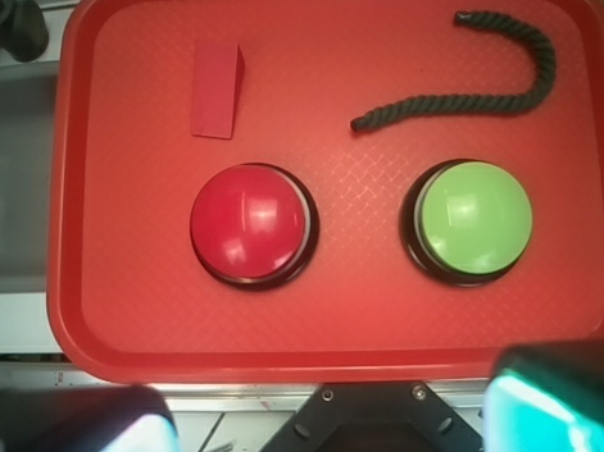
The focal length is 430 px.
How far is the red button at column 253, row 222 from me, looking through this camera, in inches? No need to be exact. 11 inches
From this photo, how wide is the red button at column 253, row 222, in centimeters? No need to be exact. 8 centimeters
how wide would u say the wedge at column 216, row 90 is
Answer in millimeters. 33 millimeters
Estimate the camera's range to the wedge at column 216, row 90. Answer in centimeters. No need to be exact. 30 centimeters
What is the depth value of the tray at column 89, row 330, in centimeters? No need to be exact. 29 centimeters
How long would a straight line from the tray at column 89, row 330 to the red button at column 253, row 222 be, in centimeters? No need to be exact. 14 centimeters
